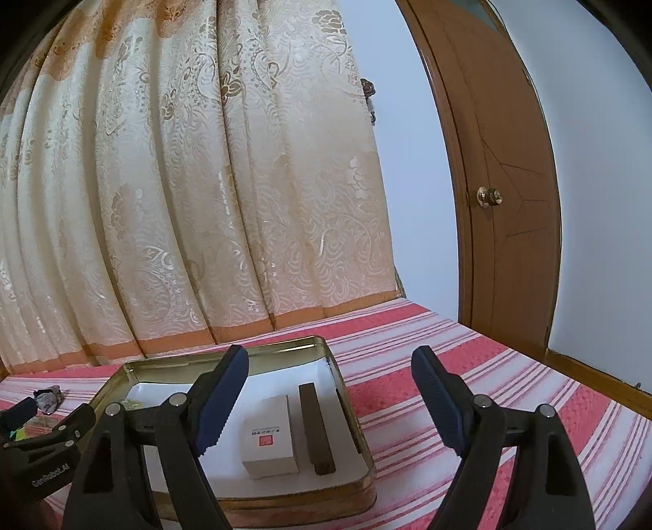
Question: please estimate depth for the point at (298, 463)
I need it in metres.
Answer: 0.161

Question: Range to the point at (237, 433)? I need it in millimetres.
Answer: 201

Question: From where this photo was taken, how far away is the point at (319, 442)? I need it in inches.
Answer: 6.4

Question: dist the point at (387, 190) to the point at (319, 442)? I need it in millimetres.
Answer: 511

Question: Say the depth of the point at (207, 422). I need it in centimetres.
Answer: 6.5

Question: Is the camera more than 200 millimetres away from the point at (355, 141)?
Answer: Yes

